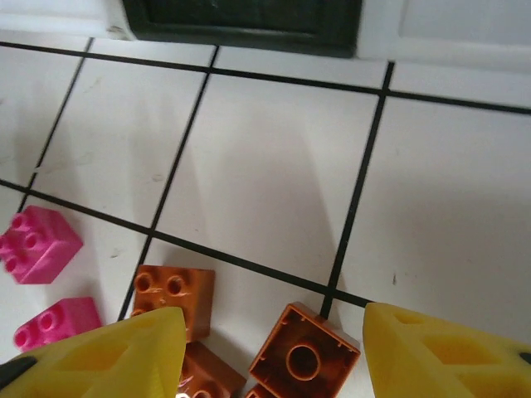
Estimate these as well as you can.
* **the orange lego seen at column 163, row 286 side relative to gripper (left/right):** Left
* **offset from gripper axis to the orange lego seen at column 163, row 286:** Left by 2 in, then down by 1 in
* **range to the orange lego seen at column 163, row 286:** 6 in
